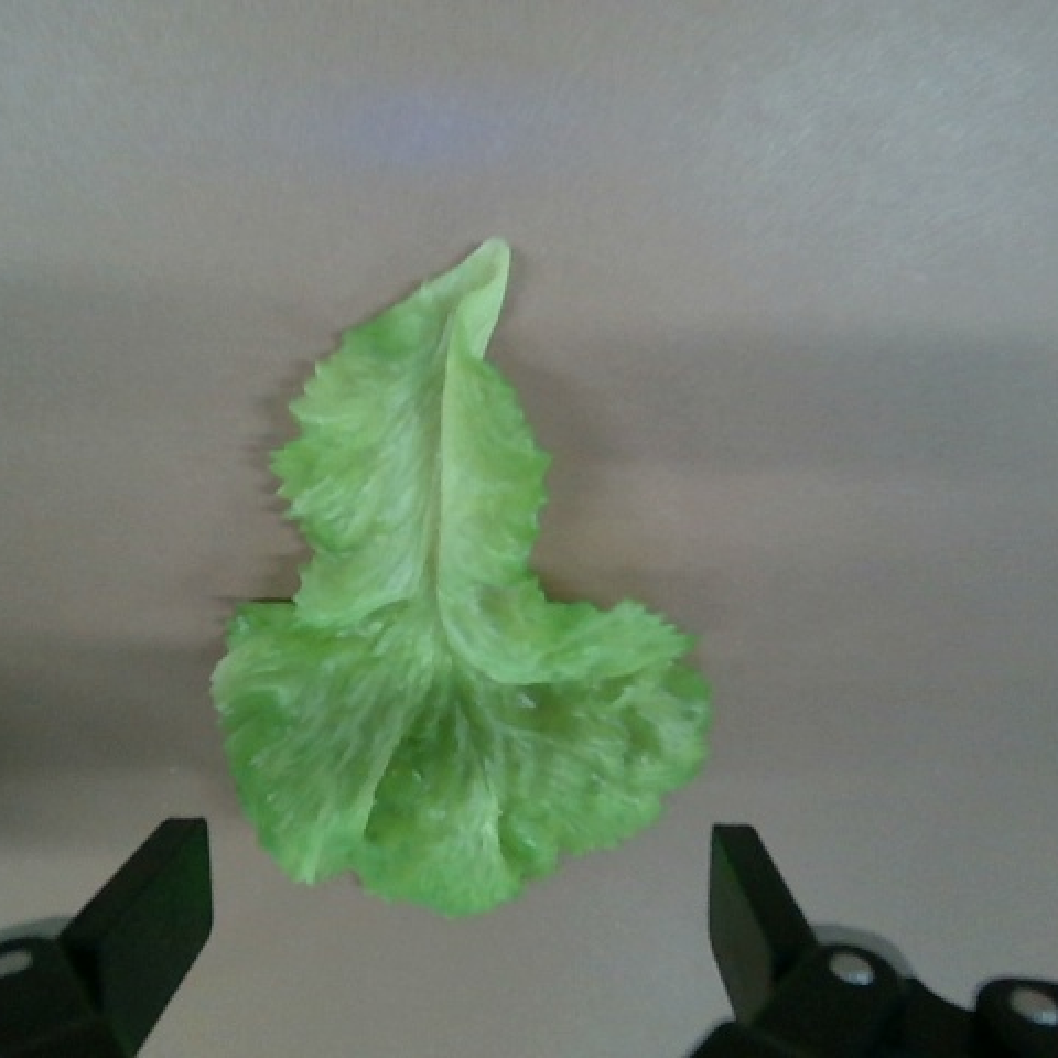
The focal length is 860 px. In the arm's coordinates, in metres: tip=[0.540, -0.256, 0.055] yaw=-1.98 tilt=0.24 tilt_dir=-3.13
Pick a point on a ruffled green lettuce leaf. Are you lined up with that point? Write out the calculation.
Ruffled green lettuce leaf: at (441, 664)
Going straight down, the gripper lands at: (456, 704)
Gap right in the picture ≈ -0.003 m
Gap up in the picture ≈ 0.012 m
Picture right, in the arm's axes = (cos(yaw), sin(yaw)) = (cos(-1.98), sin(-1.98)) = (-0.398, -0.917)
Picture up, in the arm's axes = (-sin(yaw), cos(yaw)) = (0.917, -0.398)
Move = gap right × picture right + gap up × picture up = -0.003 × (-0.398, -0.917) + 0.012 × (0.917, -0.398) = (0.012, -0.002) m
Target = tip + move = (0.540, -0.256) + (0.012, -0.002) = (0.552, -0.258) m
Length of the move = √(0.012² + (-0.002)²) = 0.012 m
Lined up (within 0.02 m)? 0.012 < 0.02, so yes
